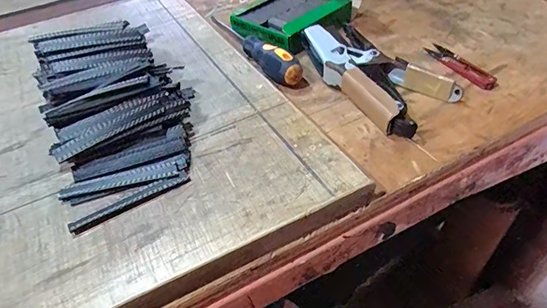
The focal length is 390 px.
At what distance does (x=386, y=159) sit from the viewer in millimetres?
346

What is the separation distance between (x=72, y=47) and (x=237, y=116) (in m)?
0.174

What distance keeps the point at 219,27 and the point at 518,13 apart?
1.353 ft

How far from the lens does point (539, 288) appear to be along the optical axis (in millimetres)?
1060

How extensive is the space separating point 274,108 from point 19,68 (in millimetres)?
335

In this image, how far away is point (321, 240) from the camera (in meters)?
0.306

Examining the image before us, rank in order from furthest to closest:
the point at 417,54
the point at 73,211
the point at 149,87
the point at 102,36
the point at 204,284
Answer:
the point at 417,54 > the point at 102,36 > the point at 149,87 > the point at 73,211 > the point at 204,284

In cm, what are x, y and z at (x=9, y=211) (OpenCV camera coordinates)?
(-20.9, 4.5, 31.2)

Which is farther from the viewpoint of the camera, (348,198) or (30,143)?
(30,143)

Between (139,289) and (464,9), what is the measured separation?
1.775ft

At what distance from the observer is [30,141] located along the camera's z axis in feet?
1.231

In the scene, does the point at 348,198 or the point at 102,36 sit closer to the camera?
the point at 348,198

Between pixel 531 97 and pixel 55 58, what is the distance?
47.0 cm

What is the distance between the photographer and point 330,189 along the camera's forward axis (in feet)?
0.975

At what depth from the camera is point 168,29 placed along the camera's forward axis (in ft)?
1.703

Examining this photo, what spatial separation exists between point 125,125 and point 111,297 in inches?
5.60

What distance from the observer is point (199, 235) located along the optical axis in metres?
0.277

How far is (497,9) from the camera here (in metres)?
0.541

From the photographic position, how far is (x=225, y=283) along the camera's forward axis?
0.278 m

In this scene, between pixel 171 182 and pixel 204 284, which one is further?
pixel 171 182

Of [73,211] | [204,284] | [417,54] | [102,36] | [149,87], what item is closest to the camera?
[204,284]

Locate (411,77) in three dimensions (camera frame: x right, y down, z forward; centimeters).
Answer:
(14.2, -7.8, 40.3)

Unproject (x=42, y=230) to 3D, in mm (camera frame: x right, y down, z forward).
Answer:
(-171, 56, 292)
